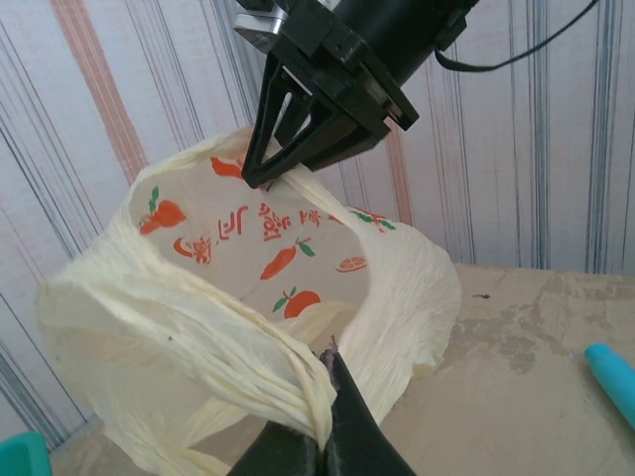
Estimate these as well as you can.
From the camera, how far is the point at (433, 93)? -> ~61.0 centimeters.
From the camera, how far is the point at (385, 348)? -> ~17.3 centimeters.
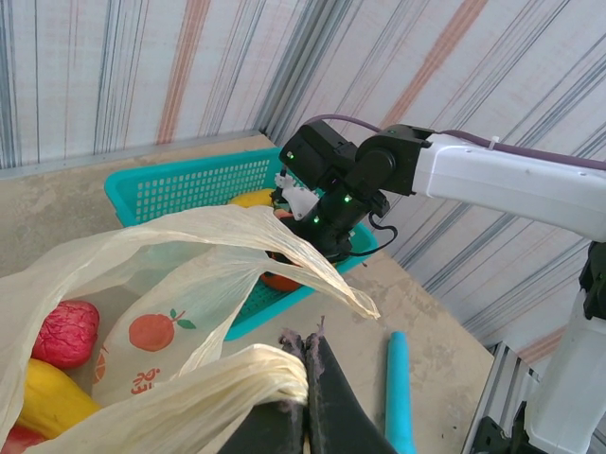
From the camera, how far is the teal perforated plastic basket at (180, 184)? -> ~54.5 centimeters.
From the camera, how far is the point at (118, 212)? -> ~42.8 centimeters.
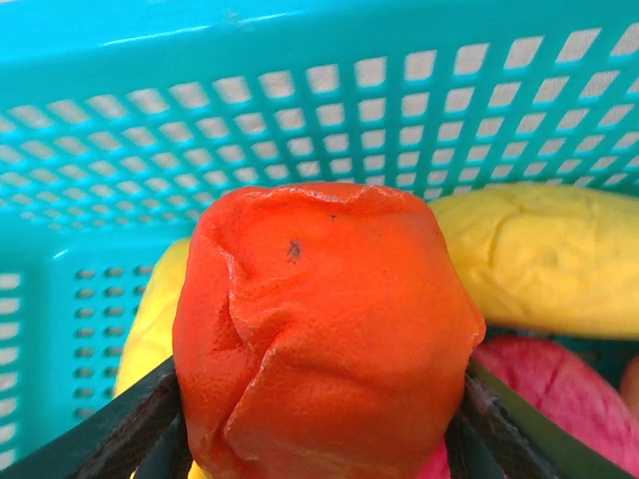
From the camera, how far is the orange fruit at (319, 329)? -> ~6.8 centimeters.
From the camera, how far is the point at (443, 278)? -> ~7.9 centimeters.
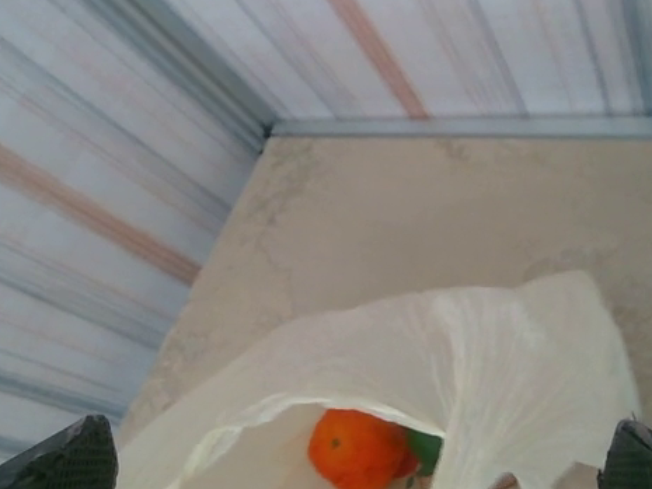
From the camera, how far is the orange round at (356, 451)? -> ~42.2 centimeters.
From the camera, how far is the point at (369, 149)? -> ~68.9 centimeters.
